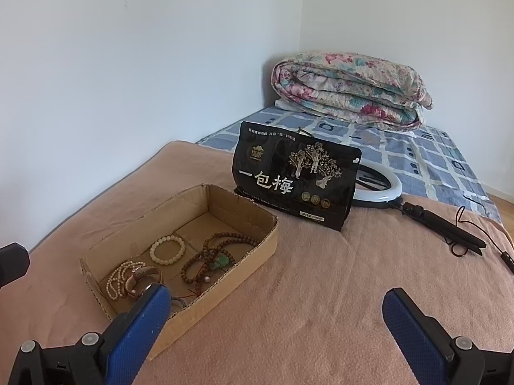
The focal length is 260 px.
[request] Would you mind estimating how wide the black printed bag near (298, 174) is in cm?
[reply] ~14.4 centimeters
[request] What distance separates the black printed bag near (298, 174) from the camera in cm?
[reply] ~45.4 centimeters
[request] What depth would a depth sensor at the camera report for the pink blanket near (294, 370) in cm?
[reply] ~24.7 centimeters
[request] How far back from the lens is the cardboard box near (199, 212) in cm?
[reply] ~45.2 centimeters
